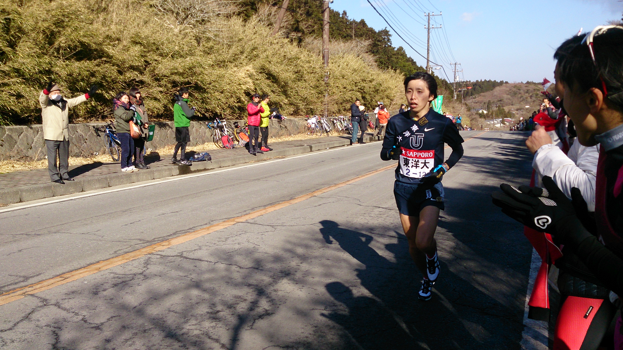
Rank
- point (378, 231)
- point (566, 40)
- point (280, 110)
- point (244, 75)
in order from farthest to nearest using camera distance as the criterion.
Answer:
1. point (280, 110)
2. point (244, 75)
3. point (378, 231)
4. point (566, 40)

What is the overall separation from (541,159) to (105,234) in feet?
17.9

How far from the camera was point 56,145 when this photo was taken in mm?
9492

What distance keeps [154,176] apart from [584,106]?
36.2 ft

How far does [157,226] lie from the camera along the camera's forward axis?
21.4ft

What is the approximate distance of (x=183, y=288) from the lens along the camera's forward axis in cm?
421

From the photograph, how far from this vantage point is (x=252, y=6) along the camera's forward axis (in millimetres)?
36633

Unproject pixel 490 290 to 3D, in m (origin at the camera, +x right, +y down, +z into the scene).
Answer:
(1.63, 1.05, 4.28)

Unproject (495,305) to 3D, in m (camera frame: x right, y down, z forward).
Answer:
(1.55, 1.10, 3.97)

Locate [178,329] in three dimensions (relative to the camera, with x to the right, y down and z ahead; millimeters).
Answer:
(-973, 1130, 3431)

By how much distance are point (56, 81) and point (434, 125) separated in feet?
36.6

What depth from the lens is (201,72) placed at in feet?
56.2

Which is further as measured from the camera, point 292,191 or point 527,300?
point 292,191

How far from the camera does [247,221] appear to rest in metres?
6.71

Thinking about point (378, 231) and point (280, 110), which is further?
point (280, 110)

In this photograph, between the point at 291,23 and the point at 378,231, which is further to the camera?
the point at 291,23

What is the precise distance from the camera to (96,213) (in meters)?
7.44

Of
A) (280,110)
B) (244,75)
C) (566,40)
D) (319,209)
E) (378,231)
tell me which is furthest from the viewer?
(280,110)

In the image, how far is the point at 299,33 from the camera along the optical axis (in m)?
38.4

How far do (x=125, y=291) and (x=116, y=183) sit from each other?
6.94 m

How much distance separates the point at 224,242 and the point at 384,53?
64.8 meters

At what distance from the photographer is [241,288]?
13.9 feet

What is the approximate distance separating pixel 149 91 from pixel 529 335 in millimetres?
14712
